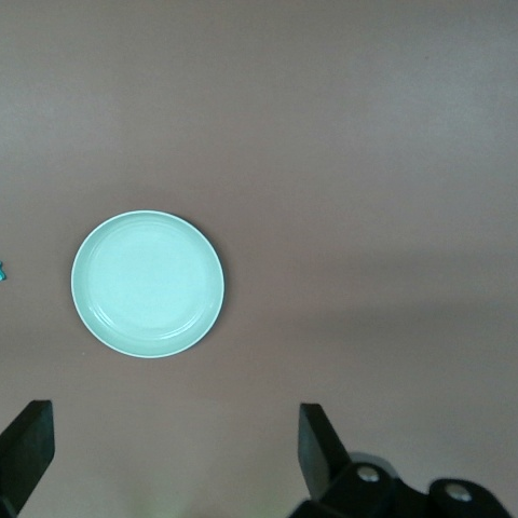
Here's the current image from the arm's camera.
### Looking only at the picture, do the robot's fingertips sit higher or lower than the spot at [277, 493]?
higher

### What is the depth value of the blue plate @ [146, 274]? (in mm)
560

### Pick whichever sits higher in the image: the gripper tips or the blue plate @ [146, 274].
the blue plate @ [146, 274]

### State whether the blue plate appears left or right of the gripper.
left

